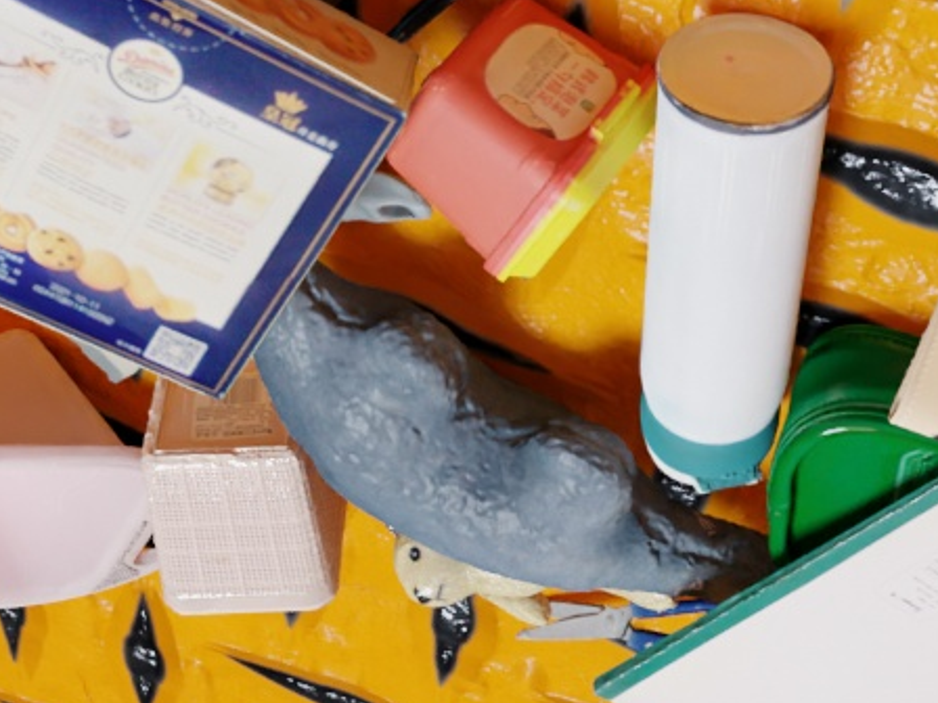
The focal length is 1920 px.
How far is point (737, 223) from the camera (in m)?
0.755
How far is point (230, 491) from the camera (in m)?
0.934
